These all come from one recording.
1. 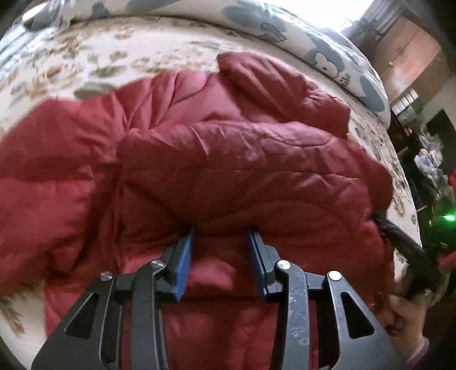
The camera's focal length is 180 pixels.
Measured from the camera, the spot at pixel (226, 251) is 104 mm away.
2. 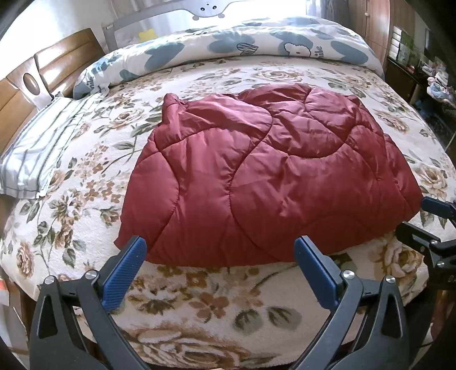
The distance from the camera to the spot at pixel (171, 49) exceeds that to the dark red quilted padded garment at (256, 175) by 461 mm.
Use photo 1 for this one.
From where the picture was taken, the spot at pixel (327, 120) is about 211 mm away.
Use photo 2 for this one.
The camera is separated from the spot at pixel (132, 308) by 184 mm.
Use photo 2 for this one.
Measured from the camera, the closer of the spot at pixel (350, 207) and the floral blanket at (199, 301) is the spot at pixel (350, 207).
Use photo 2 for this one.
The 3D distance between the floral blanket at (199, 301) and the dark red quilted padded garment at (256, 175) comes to 172 mm.
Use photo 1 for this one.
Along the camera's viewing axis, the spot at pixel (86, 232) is 86 mm out.
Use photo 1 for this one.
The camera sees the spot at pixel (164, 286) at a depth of 66 mm.
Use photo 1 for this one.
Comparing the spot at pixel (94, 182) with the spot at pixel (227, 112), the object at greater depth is the spot at pixel (227, 112).
